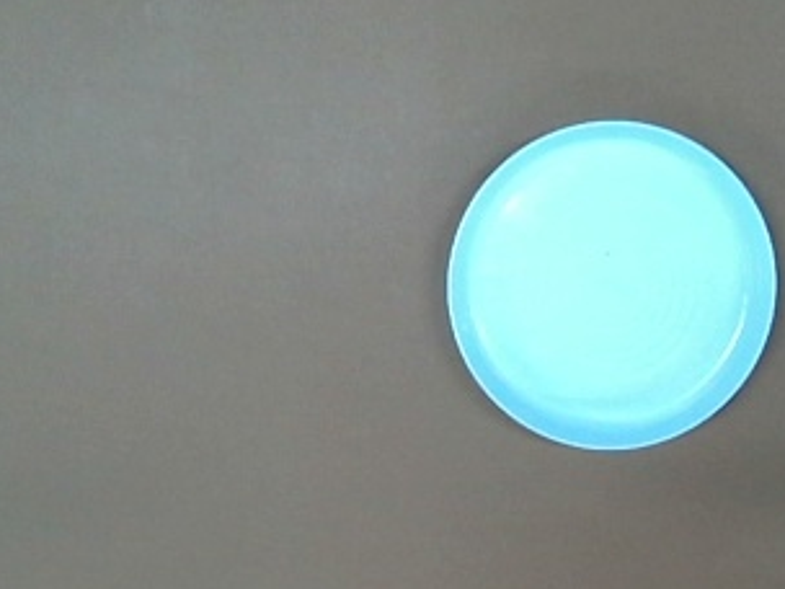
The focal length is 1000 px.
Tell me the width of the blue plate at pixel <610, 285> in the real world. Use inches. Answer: 7.4 in
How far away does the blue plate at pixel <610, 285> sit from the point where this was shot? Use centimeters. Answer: 58.0 cm
